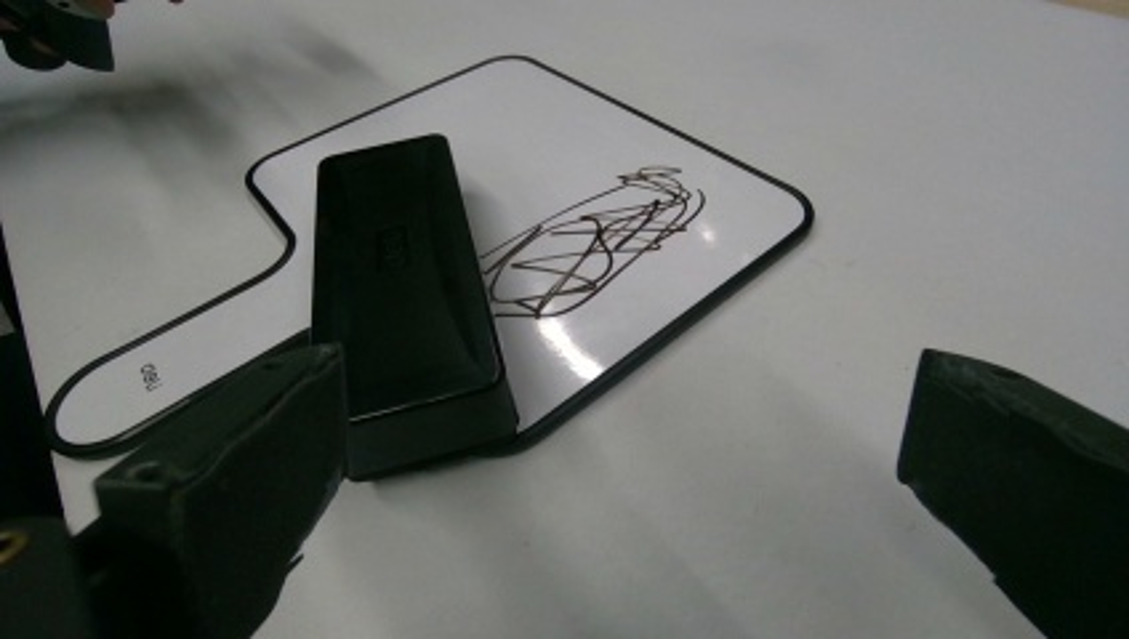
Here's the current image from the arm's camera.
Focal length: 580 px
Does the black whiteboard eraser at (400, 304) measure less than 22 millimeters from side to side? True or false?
false

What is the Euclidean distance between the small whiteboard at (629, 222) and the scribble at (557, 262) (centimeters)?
Looks like 3.4 centimeters.

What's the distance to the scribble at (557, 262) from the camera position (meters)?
Estimated at 0.210 meters.

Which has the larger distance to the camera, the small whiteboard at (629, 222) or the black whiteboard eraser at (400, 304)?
Farther: the small whiteboard

